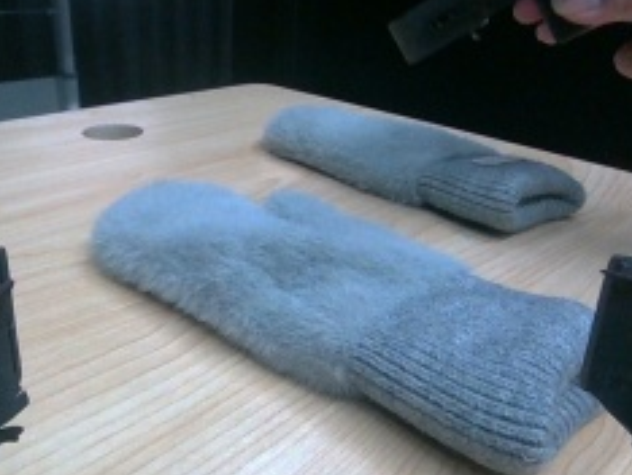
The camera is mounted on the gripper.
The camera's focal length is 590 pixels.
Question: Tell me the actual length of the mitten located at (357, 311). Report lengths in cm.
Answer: 21.4 cm

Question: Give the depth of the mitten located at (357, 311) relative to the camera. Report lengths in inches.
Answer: 8.2 in

